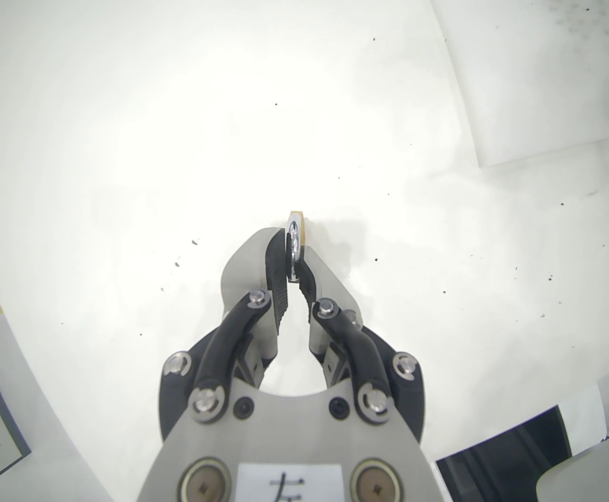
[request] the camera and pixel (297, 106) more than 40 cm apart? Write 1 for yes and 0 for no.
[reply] 0
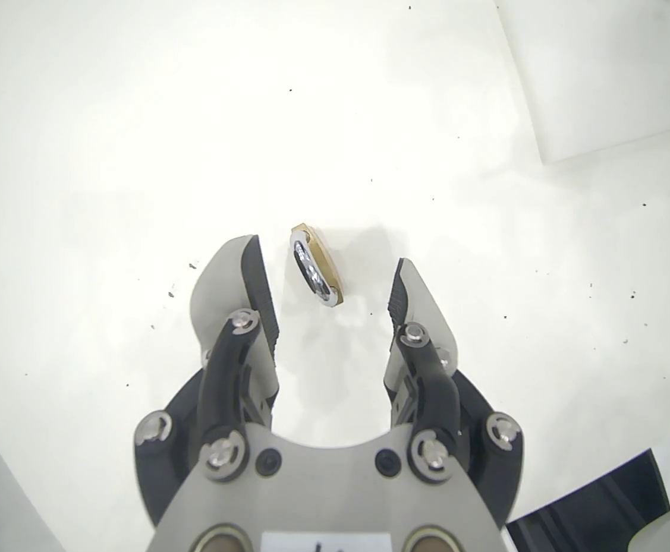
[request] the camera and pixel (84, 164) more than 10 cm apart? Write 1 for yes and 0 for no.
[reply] 1
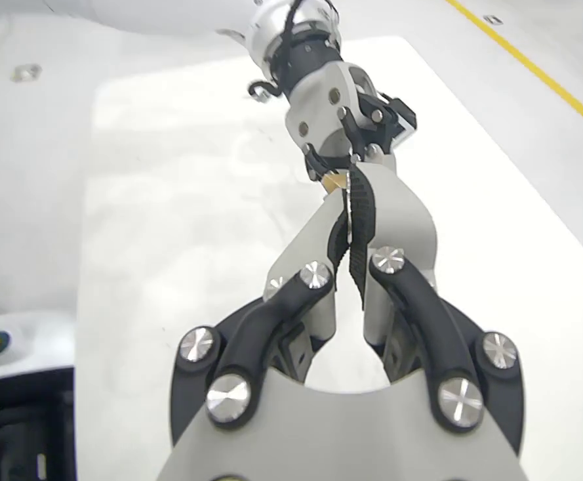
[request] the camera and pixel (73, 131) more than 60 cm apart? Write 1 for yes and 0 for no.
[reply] 1
